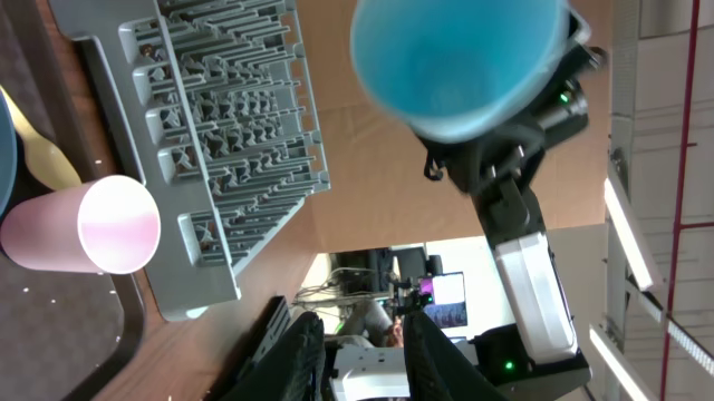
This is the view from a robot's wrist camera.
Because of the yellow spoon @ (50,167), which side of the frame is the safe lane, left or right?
Right
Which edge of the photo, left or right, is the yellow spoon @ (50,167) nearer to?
Left
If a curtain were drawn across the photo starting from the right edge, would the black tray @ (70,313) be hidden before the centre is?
No
